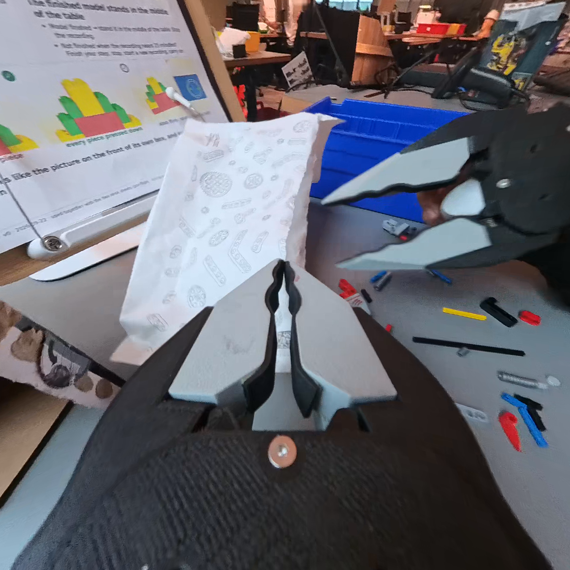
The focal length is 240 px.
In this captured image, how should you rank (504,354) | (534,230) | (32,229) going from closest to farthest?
(534,230) → (32,229) → (504,354)

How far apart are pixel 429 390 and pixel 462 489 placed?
0.075ft

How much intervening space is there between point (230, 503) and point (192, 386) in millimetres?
30

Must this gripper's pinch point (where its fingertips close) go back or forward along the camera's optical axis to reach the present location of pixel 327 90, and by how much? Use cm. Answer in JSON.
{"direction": "forward", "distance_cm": 50.2}

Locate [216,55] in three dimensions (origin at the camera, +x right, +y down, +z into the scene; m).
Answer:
(-0.082, -0.276, 0.288)

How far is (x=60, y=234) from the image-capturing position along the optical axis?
0.185m

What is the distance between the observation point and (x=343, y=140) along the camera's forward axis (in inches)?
12.35

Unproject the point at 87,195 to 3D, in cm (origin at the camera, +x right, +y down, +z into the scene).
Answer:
(-16.9, -7.6, 20.4)

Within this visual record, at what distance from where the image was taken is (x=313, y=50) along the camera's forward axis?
2864 mm

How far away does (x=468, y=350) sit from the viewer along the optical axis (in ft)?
0.710

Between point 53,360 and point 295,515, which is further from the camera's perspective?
point 53,360

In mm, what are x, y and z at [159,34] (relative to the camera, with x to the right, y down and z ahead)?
(-127, -253, 242)

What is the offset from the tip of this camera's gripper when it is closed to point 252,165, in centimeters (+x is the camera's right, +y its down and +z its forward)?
(-2.7, -8.6, 4.9)

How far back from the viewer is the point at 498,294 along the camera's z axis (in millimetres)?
263

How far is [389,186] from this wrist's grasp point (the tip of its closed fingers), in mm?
97

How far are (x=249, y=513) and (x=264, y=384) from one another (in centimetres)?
3.3

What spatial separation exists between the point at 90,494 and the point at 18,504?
0.570 feet

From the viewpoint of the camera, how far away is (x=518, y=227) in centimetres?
15.2

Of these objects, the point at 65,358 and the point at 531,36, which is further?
the point at 531,36

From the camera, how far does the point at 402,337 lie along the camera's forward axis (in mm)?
224

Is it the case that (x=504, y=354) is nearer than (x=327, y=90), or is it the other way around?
(x=504, y=354)

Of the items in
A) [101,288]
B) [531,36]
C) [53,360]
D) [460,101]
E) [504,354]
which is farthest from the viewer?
[460,101]

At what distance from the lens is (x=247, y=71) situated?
5.372 ft

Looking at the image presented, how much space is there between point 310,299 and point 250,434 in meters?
0.057

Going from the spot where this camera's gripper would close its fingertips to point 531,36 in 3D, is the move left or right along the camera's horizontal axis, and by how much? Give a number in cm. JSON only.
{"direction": "right", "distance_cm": 52.3}

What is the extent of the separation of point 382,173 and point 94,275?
30.4cm

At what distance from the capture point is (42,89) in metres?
0.185
